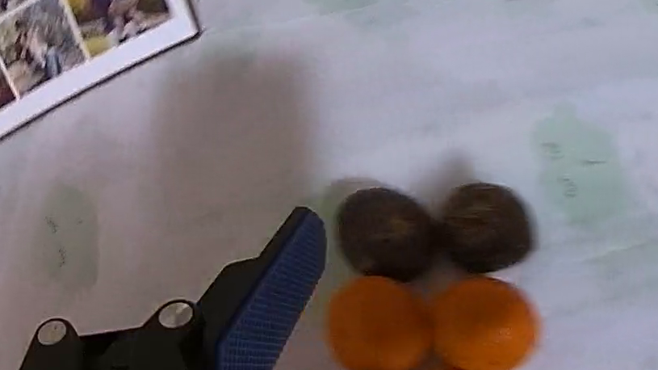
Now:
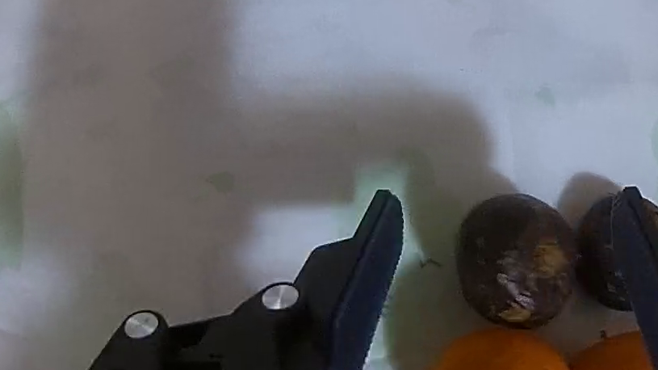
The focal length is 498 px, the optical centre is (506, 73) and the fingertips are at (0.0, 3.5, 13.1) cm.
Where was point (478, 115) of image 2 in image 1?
[375, 152]
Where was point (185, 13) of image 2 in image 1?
[189, 123]
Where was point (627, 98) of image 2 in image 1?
[504, 116]
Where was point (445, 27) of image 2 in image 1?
[354, 98]
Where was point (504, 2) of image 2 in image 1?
[399, 71]
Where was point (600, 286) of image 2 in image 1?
[455, 252]
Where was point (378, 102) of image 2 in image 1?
[307, 154]
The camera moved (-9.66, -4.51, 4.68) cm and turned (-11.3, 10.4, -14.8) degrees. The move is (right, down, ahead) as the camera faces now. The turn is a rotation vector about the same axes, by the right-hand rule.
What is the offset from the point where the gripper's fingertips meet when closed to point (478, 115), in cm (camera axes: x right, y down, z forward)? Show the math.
In image 1: (375, 152)
Lens distortion: small
With the camera's turn undone = (375, 152) rotated by (11.3, -10.4, 14.8) degrees = (270, 5)
Shift in x = 270 - 478 = -208 px
Pixels from centre = 270 - 506 = -236 px
Depth = (focal length × move right - pixels from centre × move ahead) / shift = (498 × (-9.66) - (-236) × 4.68) / (-208) = (-4810.68 - (-1104.48)) / (-208) = -3706.2 / (-208) = 17.8 cm
Right of the camera = (x - centre x) × depth / focal length = (478 - 506) × 17.8 / 498 = -1.0 cm
Down from the camera = (y - centre y) × depth / focal length = (115 - 73) × 17.8 / 498 = 1.5 cm
Offset = (right, down, depth) - fingertips = (-1.0, 1.5, 17.8) - (0.0, 3.5, 13.1) = (-1.0, -2.0, 4.7) cm
Between the fingers? no
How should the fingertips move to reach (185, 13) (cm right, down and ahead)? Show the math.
In image 1: (189, 123)
Lens distortion: too large to triangulate
Depth by eye ≈ 15.1 cm
Right of the camera ≈ -11.5 cm
Down from the camera ≈ -2.1 cm
Offset = (right, down, depth) - fingertips = (-11.5, -2.1, 15.1) - (0.0, 3.5, 13.1) = (-11.5, -5.6, 2.0) cm
Between the fingers? no
